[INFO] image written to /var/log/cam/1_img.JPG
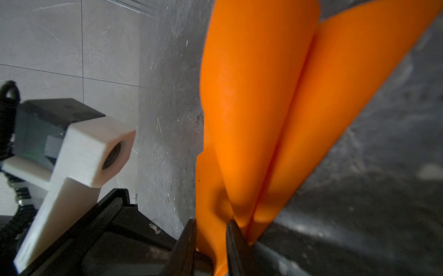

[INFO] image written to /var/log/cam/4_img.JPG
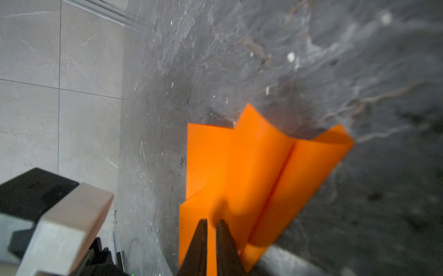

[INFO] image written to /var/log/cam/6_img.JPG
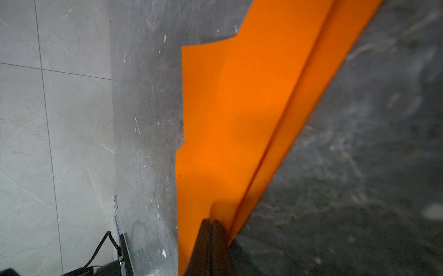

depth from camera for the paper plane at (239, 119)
Approx. 7.4cm.
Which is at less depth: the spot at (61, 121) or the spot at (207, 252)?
The spot at (207, 252).
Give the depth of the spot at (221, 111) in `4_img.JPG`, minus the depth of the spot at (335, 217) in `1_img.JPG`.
5.2cm.
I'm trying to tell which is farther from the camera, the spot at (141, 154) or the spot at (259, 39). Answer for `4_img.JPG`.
The spot at (141, 154).
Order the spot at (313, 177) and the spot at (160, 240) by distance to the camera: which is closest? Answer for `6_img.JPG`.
The spot at (313, 177).
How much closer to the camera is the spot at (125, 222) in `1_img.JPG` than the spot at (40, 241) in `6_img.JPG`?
41.6cm.
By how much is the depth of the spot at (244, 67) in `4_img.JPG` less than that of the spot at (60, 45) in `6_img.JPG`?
40.5cm.
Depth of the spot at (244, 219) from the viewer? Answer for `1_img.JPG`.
Approx. 7.9cm.
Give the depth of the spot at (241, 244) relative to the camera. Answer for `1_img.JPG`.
Approx. 7.1cm.
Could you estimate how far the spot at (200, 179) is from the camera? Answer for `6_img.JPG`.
Approx. 10.5cm.
